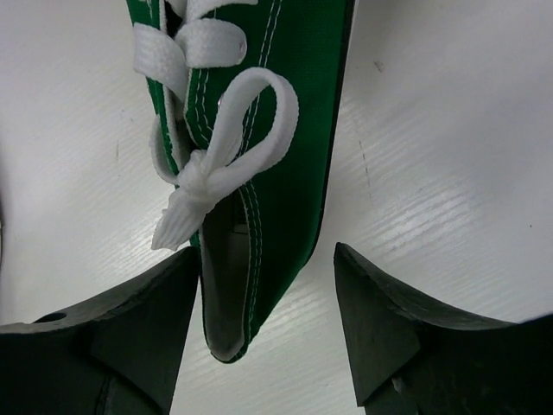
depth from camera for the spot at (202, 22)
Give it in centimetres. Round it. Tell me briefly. Roughly 9 cm.
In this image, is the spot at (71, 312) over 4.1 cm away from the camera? Yep.
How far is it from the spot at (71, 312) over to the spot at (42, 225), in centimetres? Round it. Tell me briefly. Looks like 18 cm.
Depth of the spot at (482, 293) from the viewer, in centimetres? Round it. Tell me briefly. I'd say 20 cm.
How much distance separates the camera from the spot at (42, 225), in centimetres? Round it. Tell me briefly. Maybe 22 cm.
